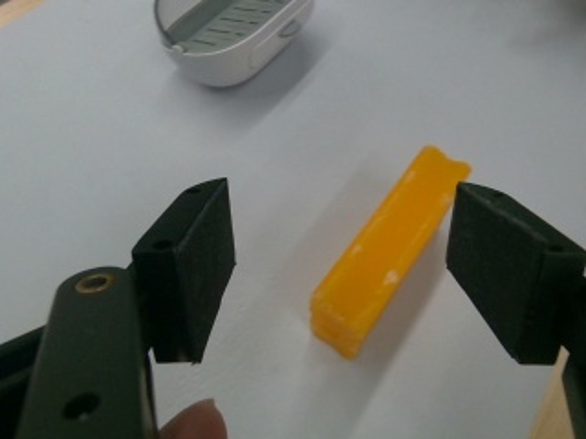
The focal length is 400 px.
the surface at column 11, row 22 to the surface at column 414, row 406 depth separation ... 170 mm.
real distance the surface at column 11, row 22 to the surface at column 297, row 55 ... 264 mm.
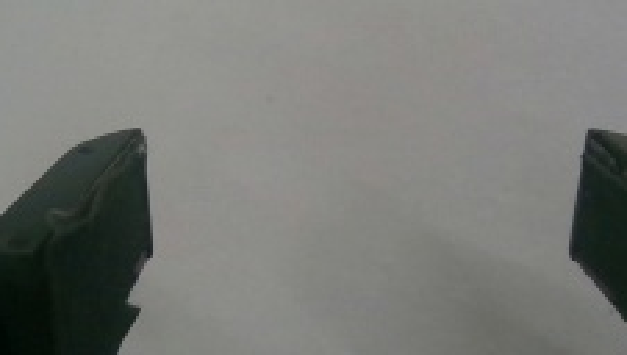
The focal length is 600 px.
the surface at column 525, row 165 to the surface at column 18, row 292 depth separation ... 76 mm.
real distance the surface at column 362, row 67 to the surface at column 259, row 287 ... 63 mm.
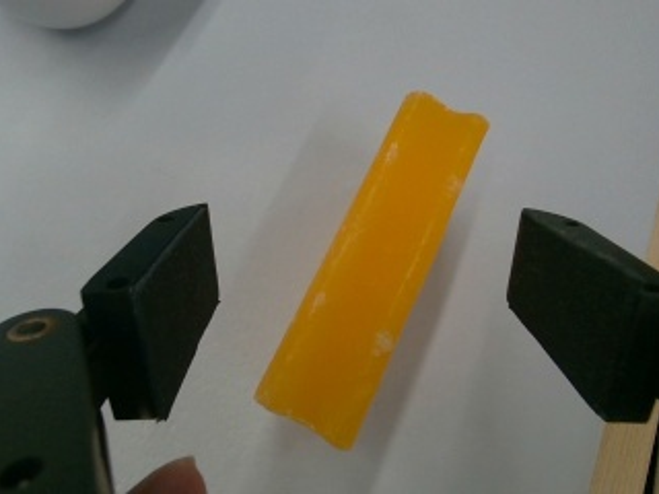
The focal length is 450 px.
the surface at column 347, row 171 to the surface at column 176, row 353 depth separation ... 118 mm.
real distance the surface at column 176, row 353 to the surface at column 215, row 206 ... 119 mm.
